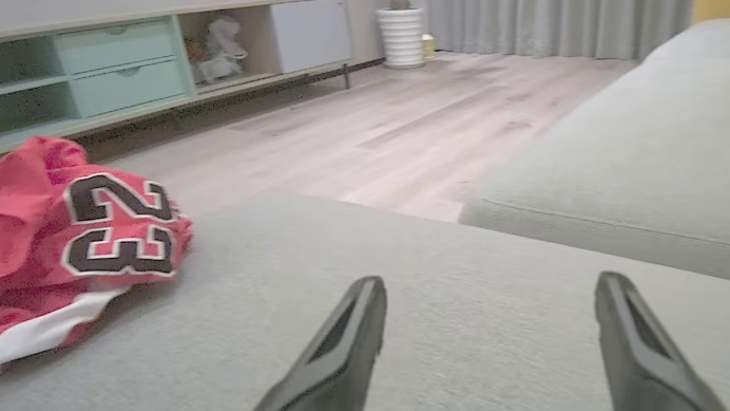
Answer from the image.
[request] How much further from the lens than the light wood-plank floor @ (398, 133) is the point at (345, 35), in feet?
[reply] 2.6 ft
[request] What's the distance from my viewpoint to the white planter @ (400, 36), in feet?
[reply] 11.9 ft
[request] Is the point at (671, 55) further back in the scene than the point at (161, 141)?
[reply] no
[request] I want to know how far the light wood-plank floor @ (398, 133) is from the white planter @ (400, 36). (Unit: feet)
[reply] 5.4 ft
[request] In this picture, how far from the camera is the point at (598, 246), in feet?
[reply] 1.8 ft
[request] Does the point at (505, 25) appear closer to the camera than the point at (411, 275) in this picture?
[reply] no
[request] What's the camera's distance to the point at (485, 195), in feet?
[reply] 2.2 ft
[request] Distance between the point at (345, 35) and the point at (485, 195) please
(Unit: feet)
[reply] 8.3 ft
